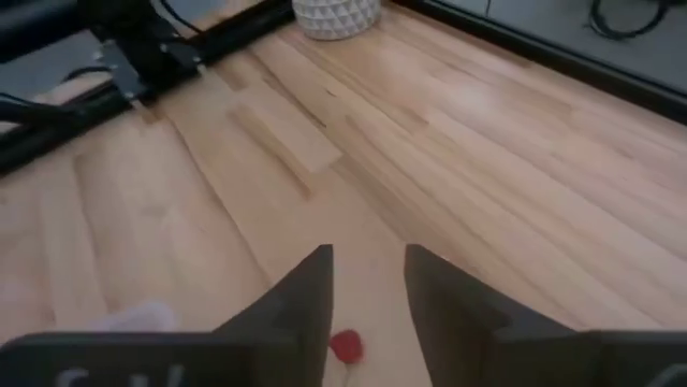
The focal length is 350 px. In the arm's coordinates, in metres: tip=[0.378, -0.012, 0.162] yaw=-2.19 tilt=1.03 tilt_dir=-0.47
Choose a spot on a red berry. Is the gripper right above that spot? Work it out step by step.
Red berry: at (345, 342)
Where the gripper would land: (413, 367)
Gap right in the image ≈ -0.049 m
Gap up in the image ≈ 0.018 m
Image right, in the arm's axes = (cos(yaw), sin(yaw)) = (cos(-2.19), sin(-2.19)) = (-0.580, -0.814)
Image up, in the arm's axes = (-sin(yaw), cos(yaw)) = (0.814, -0.580)
Move = gap right × image right + gap up × image up = -0.049 × (-0.580, -0.814) + 0.018 × (0.814, -0.580) = (0.043, 0.029) m
Target = tip + move = (0.378, -0.012) + (0.043, 0.029) = (0.421, 0.017) m
Distance to move = √(0.043² + 0.029²) = 0.052 m
Lined up (within 0.02 m)? 0.052 ≥ 0.02, so no
